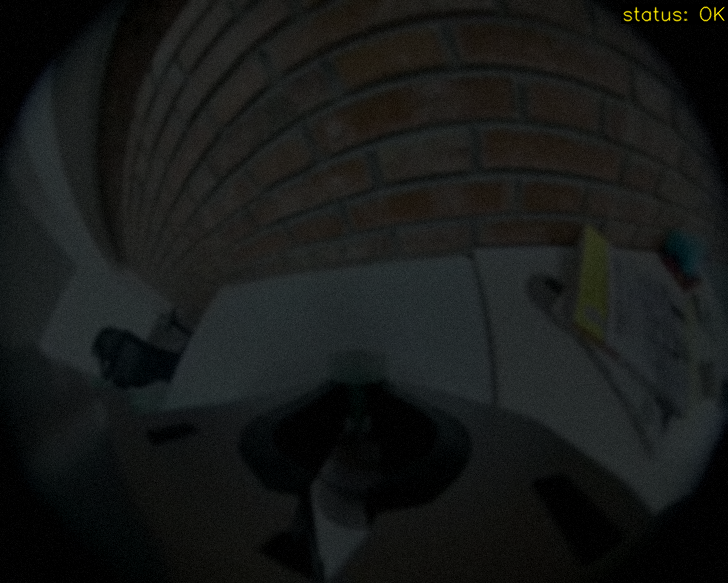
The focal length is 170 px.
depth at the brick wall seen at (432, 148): 148 mm
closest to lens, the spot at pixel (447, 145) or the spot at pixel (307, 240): The spot at pixel (447, 145)
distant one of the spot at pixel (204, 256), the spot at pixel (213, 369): The spot at pixel (204, 256)
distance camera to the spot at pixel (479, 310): 195 mm
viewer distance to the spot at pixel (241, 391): 259 mm
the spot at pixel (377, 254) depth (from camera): 300 mm
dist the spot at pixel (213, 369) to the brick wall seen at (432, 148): 580 mm
